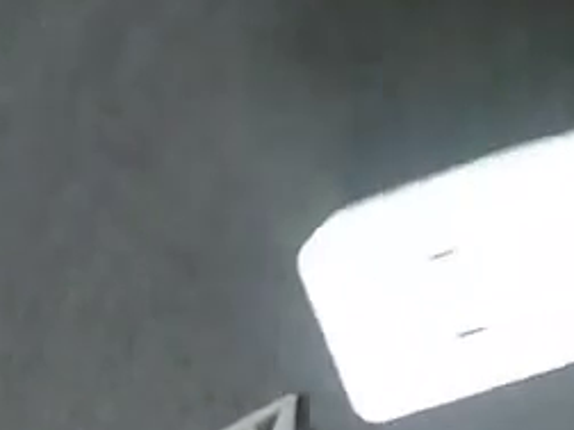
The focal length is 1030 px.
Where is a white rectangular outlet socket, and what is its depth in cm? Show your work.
Position in the image: (522, 260)
Opposite edges: (485, 160), (558, 368)
Span in the image = √((558 − 485)² + (368 − 160)²) = 220 px
Physical span ≈ 3.2 cm
Distance = focal length × physical span / span in the image = 1030 × 3.2 / 220 = 15.0 cm
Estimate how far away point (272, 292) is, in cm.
17.4
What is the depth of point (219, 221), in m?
0.173
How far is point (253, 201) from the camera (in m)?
0.171
